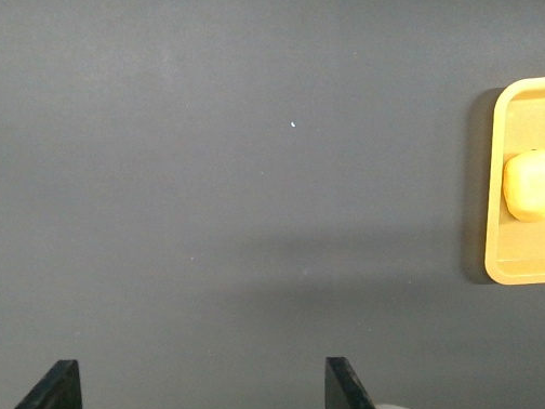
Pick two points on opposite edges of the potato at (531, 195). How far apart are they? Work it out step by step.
Actual size ~ 8.9 cm
Opposite edges: (531, 149), (531, 221)
Size in pixels = 221 - 149 = 72 px
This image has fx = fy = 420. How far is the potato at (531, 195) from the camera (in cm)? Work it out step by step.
Distance = focal length * actual size / size in pixels = 420 * 8.9 / 72 = 51.9 cm
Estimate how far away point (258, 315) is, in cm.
60.5
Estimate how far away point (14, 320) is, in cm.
61.6
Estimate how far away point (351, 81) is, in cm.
52.9
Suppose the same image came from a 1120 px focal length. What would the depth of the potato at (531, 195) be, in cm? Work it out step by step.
Distance = focal length * actual size / size in pixels = 1120 * 8.9 / 72 = 138.4 cm
